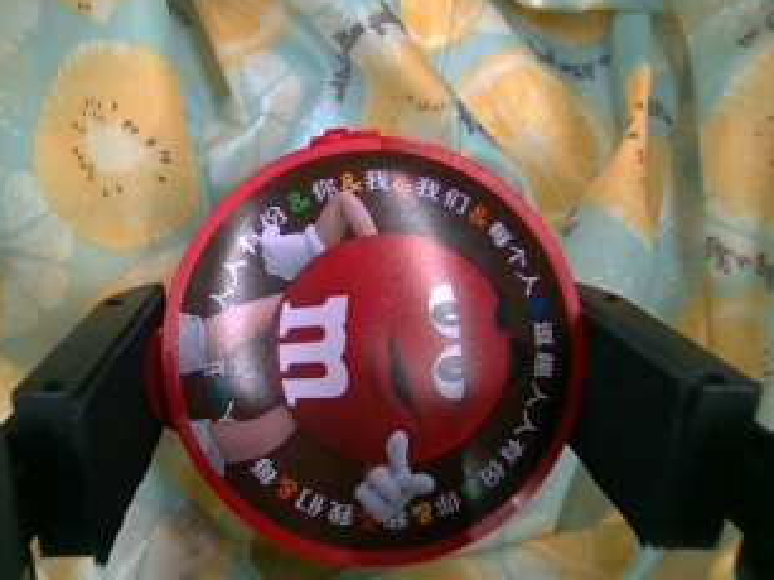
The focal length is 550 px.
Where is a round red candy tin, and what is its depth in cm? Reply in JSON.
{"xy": [374, 336], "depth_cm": 7.8}
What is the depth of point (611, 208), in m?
0.13
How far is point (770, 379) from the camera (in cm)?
11.8
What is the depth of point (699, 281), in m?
0.14
